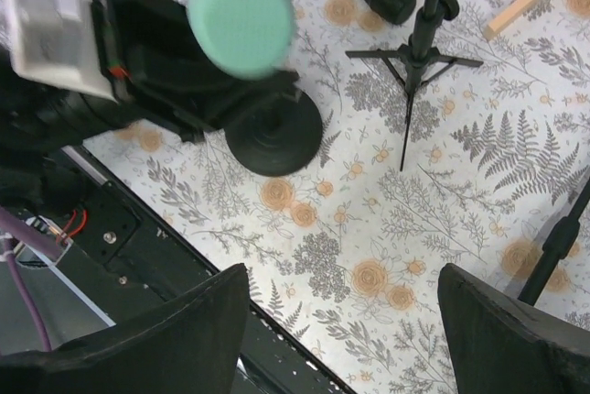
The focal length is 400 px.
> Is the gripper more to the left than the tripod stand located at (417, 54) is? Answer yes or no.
yes
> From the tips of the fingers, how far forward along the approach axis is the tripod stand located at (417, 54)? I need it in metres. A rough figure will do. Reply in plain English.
Looking down the gripper's axis, the fingertips are behind the tripod stand located at (417, 54) by 0.27 m.
